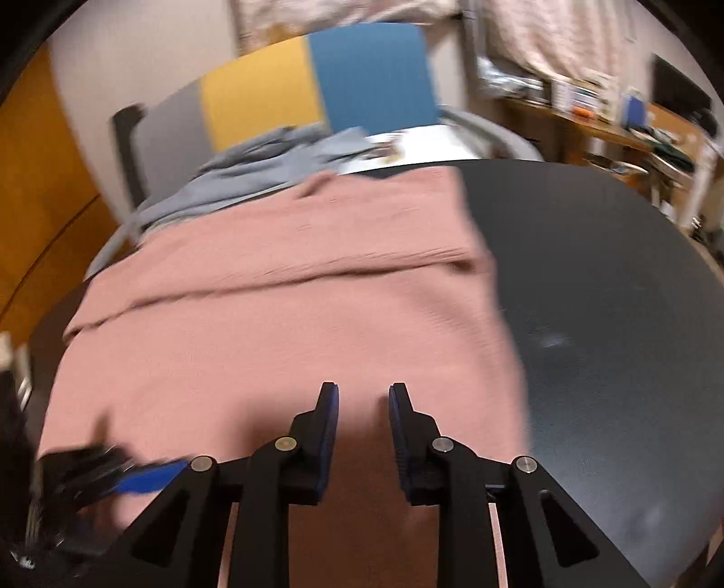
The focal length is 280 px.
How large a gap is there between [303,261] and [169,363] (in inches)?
6.10

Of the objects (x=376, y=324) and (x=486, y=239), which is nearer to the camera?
(x=376, y=324)

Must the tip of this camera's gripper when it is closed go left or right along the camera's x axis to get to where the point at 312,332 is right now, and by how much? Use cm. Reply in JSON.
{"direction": "left", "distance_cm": 3.6}

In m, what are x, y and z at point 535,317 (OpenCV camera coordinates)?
(0.136, 0.002, 0.187)

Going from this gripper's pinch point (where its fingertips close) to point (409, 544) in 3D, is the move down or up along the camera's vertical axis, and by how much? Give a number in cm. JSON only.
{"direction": "down", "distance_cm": 7.8}

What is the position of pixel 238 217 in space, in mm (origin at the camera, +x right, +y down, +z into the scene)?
(-153, -121, 307)

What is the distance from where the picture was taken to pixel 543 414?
0.459 ft

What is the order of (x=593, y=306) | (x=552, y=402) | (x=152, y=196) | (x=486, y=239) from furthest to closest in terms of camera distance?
1. (x=152, y=196)
2. (x=486, y=239)
3. (x=593, y=306)
4. (x=552, y=402)

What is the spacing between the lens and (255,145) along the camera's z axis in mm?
688

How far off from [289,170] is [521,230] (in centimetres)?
64.3

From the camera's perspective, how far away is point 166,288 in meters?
0.257

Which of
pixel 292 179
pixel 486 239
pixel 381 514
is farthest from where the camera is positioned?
pixel 292 179

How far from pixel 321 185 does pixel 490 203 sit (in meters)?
0.222

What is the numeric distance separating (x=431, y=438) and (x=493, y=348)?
109 millimetres

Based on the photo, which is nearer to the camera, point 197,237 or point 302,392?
point 302,392

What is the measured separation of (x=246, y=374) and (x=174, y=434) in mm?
74

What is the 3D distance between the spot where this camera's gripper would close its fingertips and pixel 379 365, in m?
0.047

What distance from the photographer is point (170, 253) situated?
28.8cm

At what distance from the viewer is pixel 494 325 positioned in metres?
0.186

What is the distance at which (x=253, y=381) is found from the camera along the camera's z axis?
0.180m

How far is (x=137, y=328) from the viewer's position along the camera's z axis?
0.240 m

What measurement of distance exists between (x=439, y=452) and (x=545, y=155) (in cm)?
138.3

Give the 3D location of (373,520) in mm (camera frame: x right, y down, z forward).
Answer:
(6, 105, 114)

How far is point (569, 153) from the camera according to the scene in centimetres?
65.1

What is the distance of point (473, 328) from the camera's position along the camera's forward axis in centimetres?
18.1

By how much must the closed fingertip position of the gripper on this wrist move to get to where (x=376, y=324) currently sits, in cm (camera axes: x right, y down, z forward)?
(0.9, -3.0, 6.6)
